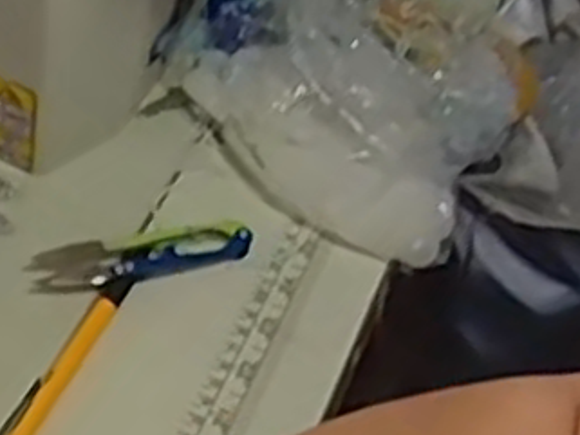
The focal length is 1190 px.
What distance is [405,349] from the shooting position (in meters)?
0.682

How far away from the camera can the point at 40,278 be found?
0.541 m

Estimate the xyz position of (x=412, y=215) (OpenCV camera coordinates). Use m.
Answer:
(0.058, -0.001, 0.580)

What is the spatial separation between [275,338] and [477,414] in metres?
0.158

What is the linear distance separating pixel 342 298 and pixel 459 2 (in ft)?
0.583

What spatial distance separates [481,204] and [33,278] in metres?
0.234

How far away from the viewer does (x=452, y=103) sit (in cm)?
54.9

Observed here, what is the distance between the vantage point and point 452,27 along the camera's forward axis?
25.65 inches

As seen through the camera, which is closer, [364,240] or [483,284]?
[364,240]

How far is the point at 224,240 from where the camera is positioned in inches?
22.35

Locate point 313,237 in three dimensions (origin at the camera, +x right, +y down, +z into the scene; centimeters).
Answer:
(1.1, 0.9, 57.8)

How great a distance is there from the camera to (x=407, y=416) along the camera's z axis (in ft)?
1.300

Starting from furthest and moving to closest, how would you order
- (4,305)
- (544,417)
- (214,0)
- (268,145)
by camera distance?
(214,0), (268,145), (4,305), (544,417)

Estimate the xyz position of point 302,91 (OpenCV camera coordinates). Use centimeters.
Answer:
(0.6, -6.1, 57.8)

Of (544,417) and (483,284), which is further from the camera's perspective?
(483,284)

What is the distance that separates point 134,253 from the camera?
0.555 metres

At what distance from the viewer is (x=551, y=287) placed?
27.23 inches

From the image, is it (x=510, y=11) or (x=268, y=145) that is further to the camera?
(x=510, y=11)

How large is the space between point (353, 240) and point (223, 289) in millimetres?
66

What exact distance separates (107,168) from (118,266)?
0.070 meters

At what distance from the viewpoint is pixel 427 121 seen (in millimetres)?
553

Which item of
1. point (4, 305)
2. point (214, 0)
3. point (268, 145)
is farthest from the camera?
point (214, 0)

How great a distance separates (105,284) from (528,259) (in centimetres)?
24.7
